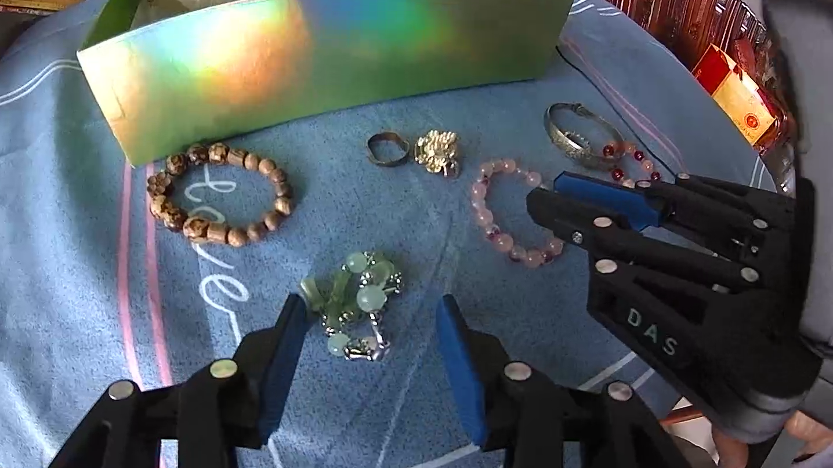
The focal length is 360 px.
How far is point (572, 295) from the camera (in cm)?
13.8
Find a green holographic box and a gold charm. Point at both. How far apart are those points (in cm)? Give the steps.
Green holographic box: at (338, 13), depth ≈ 13.6 cm
Gold charm: at (438, 148), depth ≈ 16.5 cm
Difference in the image plane ≈ 7.2 cm
Depth difference = 16.5 - 13.6 = 2.9 cm
Distance = √(difference in the image plane² + depth difference²) = √(7.2² + 2.9²) = 7.8 cm
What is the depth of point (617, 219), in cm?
11.0
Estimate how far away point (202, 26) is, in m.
0.115
